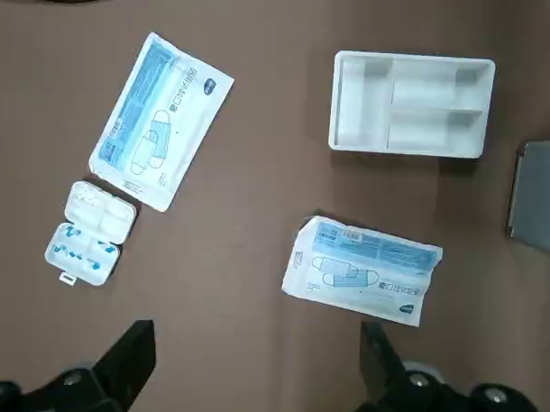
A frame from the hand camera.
Say the depth of the point at x=54, y=211. In cm, please. Don't use digits. Sixty centimetres.
Guess how far the point at x=322, y=343 is from the lens. In cm, please. Don't use digits. Sixty-one centimetres.
Straight-line distance, the point at x=52, y=116 to the point at x=322, y=343 (cm)? Don't use digits. Sixty centimetres.
How far is the point at x=15, y=131 located from the point at x=140, y=49 (cm)? Don't use digits. Twenty-five centimetres.
Straight-line distance, the point at x=54, y=211 to the point at x=0, y=124 (cm)? Don't use digits. Sixteen centimetres.
depth of the point at x=151, y=97
In cm, please. Don't use digits. Fifty-five centimetres.
Report the depth value at the point at x=140, y=49. In cm, please. Don't use digits. Fifty-six centimetres.
